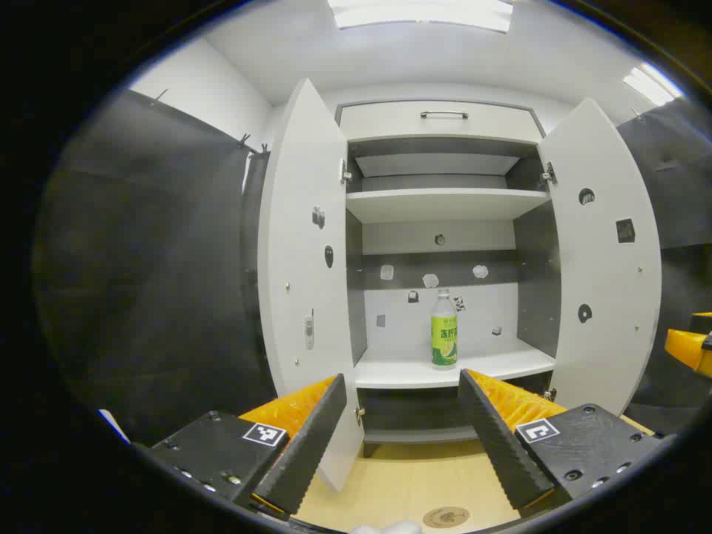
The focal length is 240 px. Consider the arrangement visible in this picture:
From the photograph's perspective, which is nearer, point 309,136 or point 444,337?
point 309,136

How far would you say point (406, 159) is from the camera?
579mm

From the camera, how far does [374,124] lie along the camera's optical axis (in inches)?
18.27

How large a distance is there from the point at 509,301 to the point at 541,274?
198 mm

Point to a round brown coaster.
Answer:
[446,515]

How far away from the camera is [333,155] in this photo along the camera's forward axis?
1.310 ft

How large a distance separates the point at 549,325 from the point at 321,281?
534 mm

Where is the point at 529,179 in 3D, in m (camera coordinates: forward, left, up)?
(0.460, -0.443, 0.273)

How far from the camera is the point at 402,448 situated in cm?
51.3

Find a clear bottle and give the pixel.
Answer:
(444, 331)

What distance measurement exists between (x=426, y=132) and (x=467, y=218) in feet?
1.113

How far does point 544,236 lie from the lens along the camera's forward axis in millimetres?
440

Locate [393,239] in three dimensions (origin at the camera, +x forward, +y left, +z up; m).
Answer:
(0.720, -0.114, 0.098)

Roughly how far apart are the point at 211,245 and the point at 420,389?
1.038 metres

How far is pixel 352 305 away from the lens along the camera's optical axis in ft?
1.878

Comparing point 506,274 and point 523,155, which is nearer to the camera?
point 523,155

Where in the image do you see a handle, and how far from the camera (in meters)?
(444, 115), 0.429 meters

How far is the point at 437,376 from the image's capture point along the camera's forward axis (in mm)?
445

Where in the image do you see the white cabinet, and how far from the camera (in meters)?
(440, 204), 0.532 meters

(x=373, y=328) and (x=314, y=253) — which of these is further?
(x=373, y=328)

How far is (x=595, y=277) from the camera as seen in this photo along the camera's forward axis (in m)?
0.251
